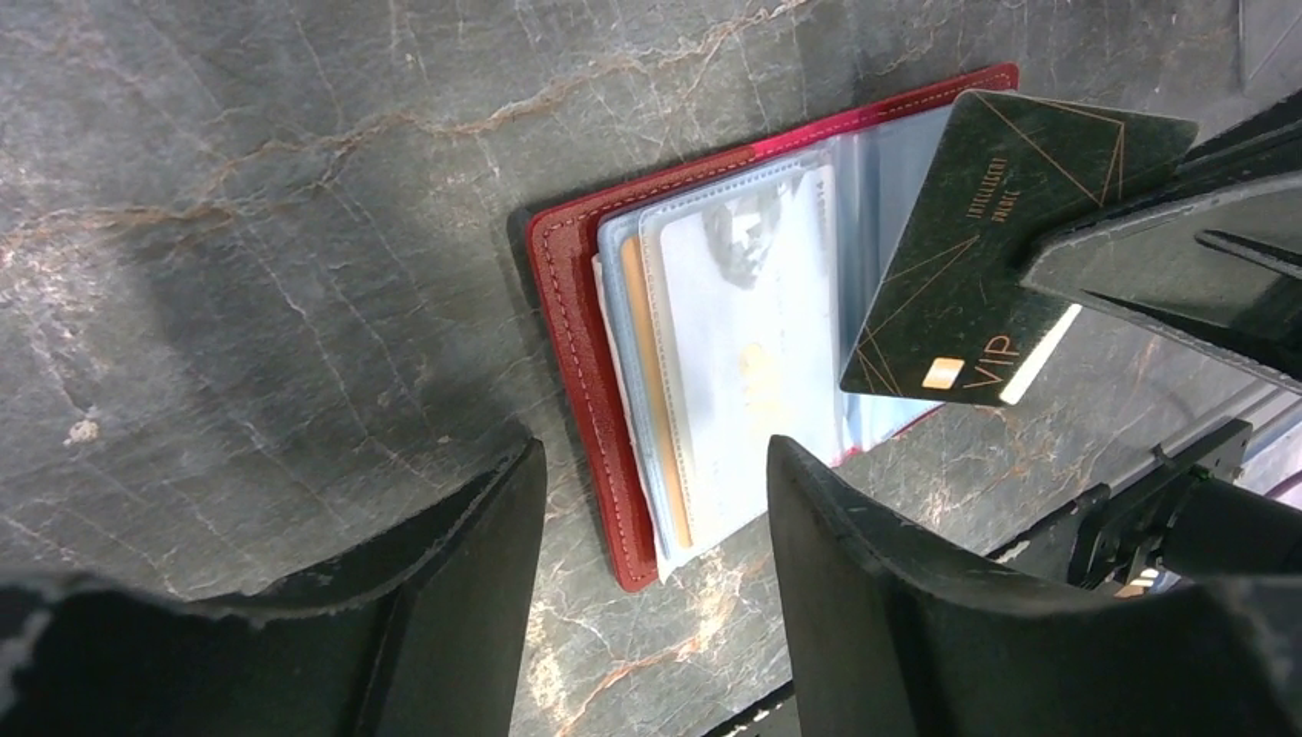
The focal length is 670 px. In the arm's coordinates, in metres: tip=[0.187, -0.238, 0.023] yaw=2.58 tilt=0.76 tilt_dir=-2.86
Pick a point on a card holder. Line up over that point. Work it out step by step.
Card holder: at (562, 229)
Spot straight below the gripper: (638, 443)
Offset right in the picture ≈ -0.015 m
Offset up in the picture ≈ 0.050 m
Picture right, in the arm's axes = (cos(yaw), sin(yaw)) = (cos(2.58), sin(2.58)) = (-0.846, 0.533)
Picture up, in the arm's axes = (-sin(yaw), cos(yaw)) = (-0.533, -0.846)
Move = offset right × picture right + offset up × picture up = -0.015 × (-0.846, 0.533) + 0.050 × (-0.533, -0.846) = (-0.014, -0.050) m
Target = tip + move = (0.187, -0.238) + (-0.014, -0.050) = (0.173, -0.288) m
Length of the move = √((-0.014)² + (-0.050)²) = 0.052 m
Already lined up (within 0.02 m)? 0.052 ≥ 0.02, so no
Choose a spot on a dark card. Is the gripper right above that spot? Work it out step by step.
Dark card: at (1041, 160)
Spot straight below the gripper: (638, 443)
Offset right in the picture ≈ 0.079 m
Offset up in the picture ≈ 0.062 m
Picture right, in the arm's axes = (cos(yaw), sin(yaw)) = (cos(2.58), sin(2.58)) = (-0.846, 0.533)
Picture up, in the arm's axes = (-sin(yaw), cos(yaw)) = (-0.533, -0.846)
Move = offset right × picture right + offset up × picture up = 0.079 × (-0.846, 0.533) + 0.062 × (-0.533, -0.846) = (-0.100, -0.010) m
Target = tip + move = (0.187, -0.238) + (-0.100, -0.010) = (0.087, -0.248) m
Length of the move = √((-0.100)² + (-0.010)²) = 0.100 m
Lined up (within 0.02 m)? 0.100 ≥ 0.02, so no
